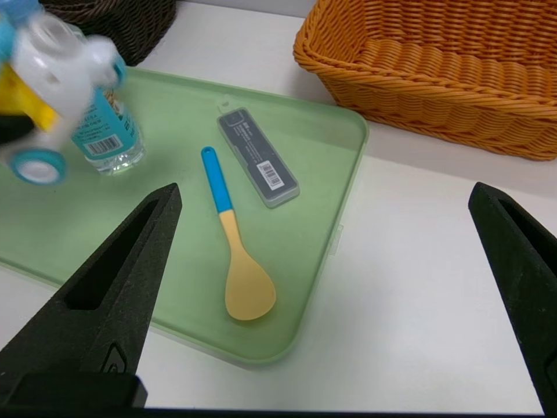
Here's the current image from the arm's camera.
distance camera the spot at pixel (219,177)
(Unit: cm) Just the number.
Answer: 35.9
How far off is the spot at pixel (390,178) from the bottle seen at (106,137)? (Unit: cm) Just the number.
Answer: 27.2
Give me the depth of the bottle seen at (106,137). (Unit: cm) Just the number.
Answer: 35.9
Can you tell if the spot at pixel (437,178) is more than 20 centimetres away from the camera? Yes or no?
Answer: yes
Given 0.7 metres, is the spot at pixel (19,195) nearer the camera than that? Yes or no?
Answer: yes
